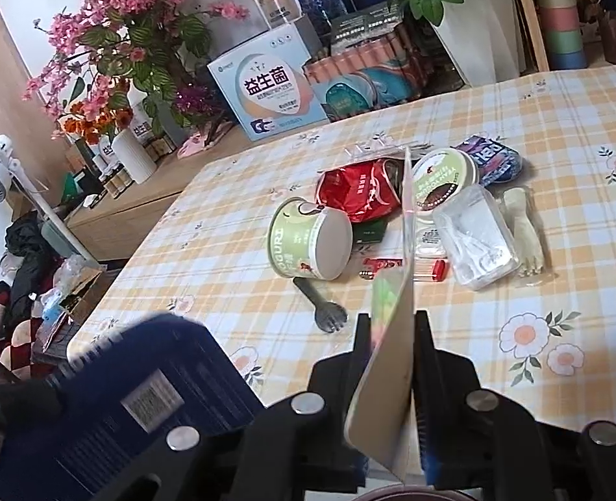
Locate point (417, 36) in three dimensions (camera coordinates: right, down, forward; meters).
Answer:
(0.208, -0.436, 0.710)

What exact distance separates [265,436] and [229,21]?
4.187 ft

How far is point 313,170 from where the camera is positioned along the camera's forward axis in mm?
634

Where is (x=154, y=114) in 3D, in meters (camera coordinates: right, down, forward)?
(-0.536, -0.438, 1.228)

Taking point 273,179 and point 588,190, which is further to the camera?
point 273,179

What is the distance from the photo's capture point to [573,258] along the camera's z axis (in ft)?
0.924

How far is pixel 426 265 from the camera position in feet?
1.177

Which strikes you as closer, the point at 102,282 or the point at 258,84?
the point at 258,84

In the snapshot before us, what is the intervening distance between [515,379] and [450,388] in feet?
0.664

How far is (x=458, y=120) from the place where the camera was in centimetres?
53.7

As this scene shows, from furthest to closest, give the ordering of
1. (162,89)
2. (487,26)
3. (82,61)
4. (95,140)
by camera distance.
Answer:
(95,140)
(162,89)
(82,61)
(487,26)

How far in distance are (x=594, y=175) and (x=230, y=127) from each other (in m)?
1.104

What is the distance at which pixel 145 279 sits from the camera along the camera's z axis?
0.659 meters

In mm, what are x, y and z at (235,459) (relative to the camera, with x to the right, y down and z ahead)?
(-17, 43, 74)

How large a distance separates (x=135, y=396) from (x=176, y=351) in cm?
3.1

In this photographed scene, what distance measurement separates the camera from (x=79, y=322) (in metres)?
1.093

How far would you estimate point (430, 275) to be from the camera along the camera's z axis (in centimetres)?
34.9

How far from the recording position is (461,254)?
314 millimetres

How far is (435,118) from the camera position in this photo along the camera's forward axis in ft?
1.881

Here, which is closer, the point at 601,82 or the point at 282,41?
the point at 601,82

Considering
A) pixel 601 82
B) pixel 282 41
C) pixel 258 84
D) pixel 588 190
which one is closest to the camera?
pixel 588 190

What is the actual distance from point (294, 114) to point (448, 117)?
437mm

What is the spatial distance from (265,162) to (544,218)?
21.76 inches
